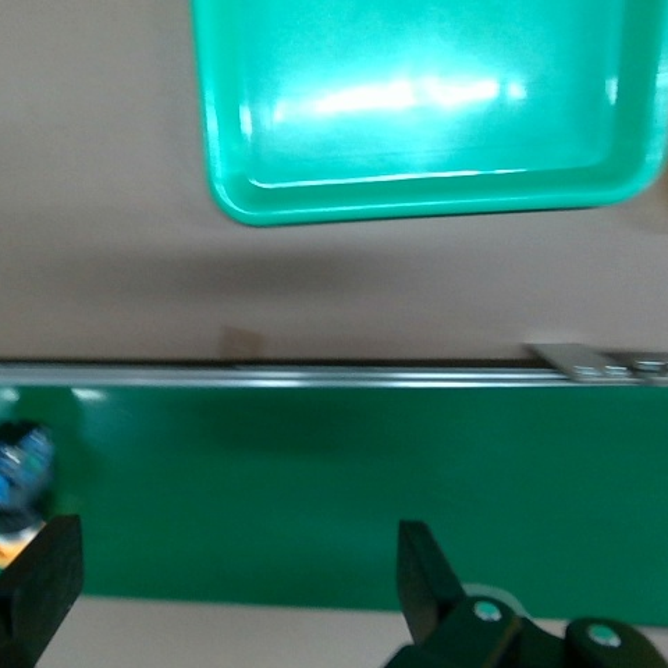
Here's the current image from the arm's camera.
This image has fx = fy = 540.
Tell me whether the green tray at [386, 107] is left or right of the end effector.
right

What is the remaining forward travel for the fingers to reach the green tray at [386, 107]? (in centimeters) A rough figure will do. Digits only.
17

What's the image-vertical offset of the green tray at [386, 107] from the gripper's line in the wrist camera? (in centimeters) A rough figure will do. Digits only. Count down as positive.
-18

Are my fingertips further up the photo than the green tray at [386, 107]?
no

